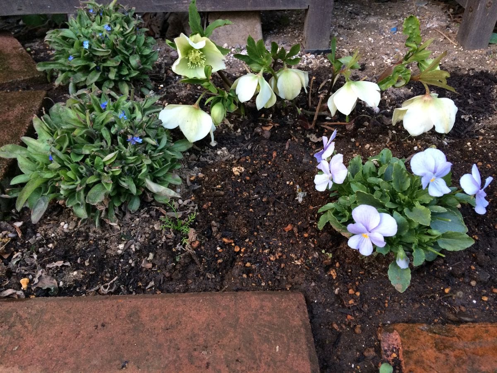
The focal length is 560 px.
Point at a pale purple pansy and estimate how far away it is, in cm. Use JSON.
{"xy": [370, 228], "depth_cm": 49.1}
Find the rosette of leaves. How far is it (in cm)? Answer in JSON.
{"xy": [404, 207], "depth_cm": 53.5}
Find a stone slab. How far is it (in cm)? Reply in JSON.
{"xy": [237, 27], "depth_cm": 89.3}
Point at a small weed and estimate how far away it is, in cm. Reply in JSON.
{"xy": [178, 223], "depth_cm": 61.6}
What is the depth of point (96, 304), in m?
0.546
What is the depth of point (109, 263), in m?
0.599
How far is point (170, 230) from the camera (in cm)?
61.7
